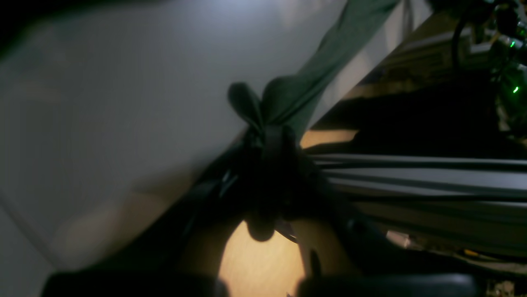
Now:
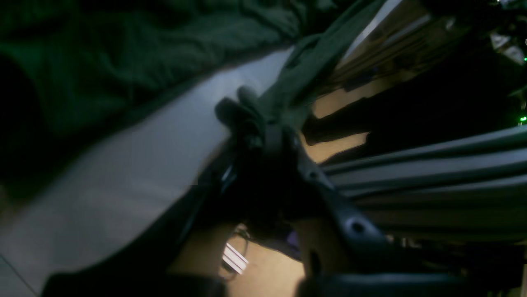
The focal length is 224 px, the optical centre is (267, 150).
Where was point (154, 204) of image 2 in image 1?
[218, 147]
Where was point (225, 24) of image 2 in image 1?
out of view
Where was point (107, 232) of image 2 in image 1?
[159, 170]
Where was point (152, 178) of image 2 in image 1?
[221, 112]
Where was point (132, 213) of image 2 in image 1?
[192, 151]
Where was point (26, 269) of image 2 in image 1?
[38, 200]
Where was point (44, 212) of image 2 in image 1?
[79, 117]
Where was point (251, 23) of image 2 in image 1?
out of view
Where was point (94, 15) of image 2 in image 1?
out of view
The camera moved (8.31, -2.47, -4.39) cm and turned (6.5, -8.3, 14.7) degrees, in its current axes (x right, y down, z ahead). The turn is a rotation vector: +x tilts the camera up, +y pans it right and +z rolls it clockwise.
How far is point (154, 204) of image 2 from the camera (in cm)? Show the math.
Match in image 1: (218, 147)
Lens distortion: small
With the camera's turn undone = (218, 147) rotated by (-6.5, 8.3, -14.7) degrees = (255, 180)
Disparity in x = 255 - 154 = 101 px
Pixels from centre = 255 - 267 = -12 px
Depth = (focal length * move right - pixels from centre * move ahead) / disparity = (224 * 8.31 - (-12) * (-4.39)) / 101 = (1861.44 - 52.68) / 101 = 1808.76 / 101 = 17.9 cm
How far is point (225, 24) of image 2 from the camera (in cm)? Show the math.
Match in image 1: out of view, so can't triangulate
Depth ~ 24.5 cm
